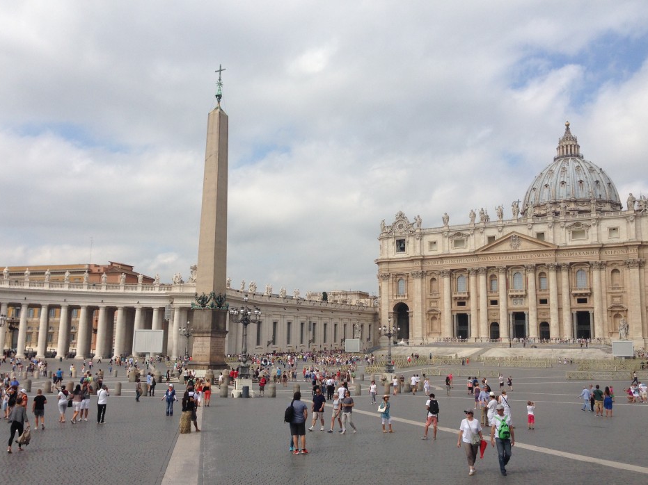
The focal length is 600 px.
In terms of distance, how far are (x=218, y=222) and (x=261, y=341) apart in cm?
3940

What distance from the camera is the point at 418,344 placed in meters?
74.9

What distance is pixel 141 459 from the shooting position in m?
10.4

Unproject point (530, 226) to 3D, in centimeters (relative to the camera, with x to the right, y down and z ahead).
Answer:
(2714, -215, 7909)

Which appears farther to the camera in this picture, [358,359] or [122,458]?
[358,359]

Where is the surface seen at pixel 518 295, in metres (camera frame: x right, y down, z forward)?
(25.12, 6.87, 77.63)

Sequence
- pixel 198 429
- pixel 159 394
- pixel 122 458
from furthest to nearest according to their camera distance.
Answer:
pixel 159 394 > pixel 198 429 > pixel 122 458

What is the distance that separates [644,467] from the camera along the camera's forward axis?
1034 centimetres

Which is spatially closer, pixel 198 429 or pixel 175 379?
pixel 198 429

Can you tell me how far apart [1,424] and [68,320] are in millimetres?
43266

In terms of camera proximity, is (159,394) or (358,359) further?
(358,359)

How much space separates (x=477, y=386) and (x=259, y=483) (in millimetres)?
14329

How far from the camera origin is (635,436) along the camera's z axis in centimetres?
1433

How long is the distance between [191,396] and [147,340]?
24.2 meters

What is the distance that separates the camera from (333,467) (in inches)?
398

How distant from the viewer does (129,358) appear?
45.6m

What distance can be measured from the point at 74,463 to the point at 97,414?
7212mm

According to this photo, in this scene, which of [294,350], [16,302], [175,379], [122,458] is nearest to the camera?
[122,458]

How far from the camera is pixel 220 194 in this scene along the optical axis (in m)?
27.3

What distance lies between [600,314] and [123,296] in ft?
180

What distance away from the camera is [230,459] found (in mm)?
10640

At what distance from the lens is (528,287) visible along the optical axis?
7664 centimetres

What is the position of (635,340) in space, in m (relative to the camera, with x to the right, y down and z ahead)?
(35.59, 11.17, 68.86)
